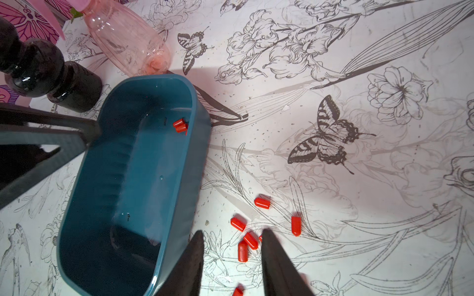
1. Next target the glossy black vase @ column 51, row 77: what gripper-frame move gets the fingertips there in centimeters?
left: 32.3 centimetres, up: 5.7 centimetres, forward: 24.7 centimetres
